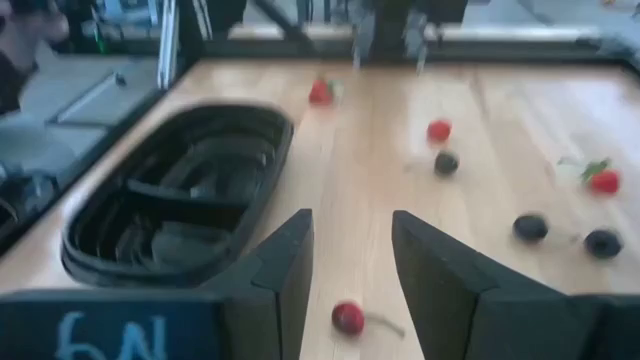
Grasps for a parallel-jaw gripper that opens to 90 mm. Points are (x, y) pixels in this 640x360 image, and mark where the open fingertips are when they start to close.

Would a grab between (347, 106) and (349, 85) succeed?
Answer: No

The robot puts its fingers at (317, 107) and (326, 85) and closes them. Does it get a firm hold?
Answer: Yes

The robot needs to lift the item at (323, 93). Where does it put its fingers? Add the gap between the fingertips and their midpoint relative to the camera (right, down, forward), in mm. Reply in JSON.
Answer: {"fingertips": [[298, 94], [347, 97]], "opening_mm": 75, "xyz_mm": [3, -128, 488]}

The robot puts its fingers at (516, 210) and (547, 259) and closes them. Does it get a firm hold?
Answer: Yes

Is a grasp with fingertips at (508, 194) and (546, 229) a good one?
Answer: No

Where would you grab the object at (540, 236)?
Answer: [[500, 220], [556, 248]]

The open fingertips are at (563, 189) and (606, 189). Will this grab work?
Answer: No

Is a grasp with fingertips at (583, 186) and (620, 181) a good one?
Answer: Yes

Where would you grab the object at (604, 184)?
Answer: [[580, 167], [617, 197]]

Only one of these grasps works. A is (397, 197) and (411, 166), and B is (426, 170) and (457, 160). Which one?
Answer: B

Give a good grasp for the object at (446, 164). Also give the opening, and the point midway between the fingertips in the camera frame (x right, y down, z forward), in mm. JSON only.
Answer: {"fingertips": [[424, 163], [467, 173]], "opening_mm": 46, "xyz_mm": [138, -14, 356]}

